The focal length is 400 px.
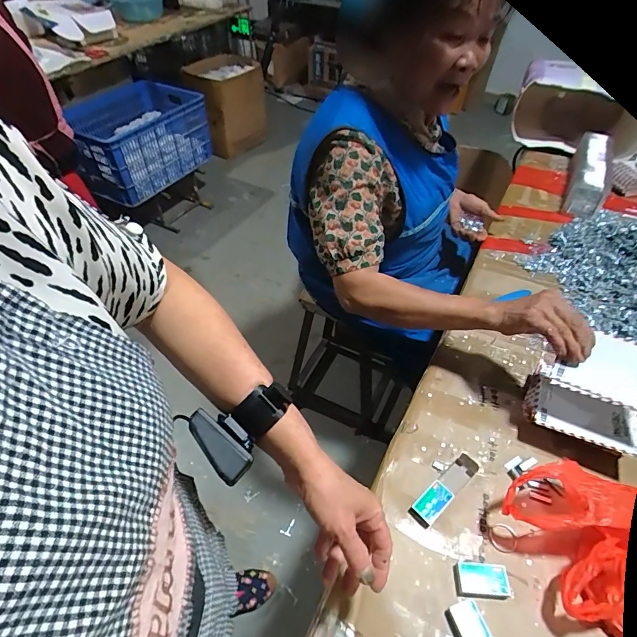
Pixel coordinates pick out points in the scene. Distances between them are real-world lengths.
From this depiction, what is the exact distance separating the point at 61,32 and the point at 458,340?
2.37 meters

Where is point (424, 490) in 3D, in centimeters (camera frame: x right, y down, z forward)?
(13.3, 21.7, 50.3)

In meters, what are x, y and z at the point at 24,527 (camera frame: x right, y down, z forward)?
(-0.098, 0.070, 0.134)

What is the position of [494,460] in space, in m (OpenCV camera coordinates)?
(0.238, 0.193, 0.540)

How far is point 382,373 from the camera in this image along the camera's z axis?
5.155 feet

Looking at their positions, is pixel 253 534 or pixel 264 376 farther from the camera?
pixel 253 534

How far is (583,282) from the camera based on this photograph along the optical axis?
782 mm

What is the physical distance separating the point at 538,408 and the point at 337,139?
19.74 inches

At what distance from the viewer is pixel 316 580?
1067 mm

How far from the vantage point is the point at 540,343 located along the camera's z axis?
26.55 inches

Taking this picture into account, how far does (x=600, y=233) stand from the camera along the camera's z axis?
2.741 ft

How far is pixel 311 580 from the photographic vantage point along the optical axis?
1.07m

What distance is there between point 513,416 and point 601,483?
0.484ft

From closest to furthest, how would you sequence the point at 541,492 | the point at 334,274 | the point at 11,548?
the point at 11,548
the point at 541,492
the point at 334,274

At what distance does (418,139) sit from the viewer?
74.0cm

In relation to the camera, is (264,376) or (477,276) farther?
(477,276)

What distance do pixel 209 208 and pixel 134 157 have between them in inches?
19.47

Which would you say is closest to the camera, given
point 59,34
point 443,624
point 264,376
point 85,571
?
point 85,571

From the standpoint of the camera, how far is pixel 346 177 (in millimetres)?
634

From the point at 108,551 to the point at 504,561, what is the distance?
462 mm

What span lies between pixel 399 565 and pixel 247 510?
34.13 inches

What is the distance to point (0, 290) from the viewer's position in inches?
6.55
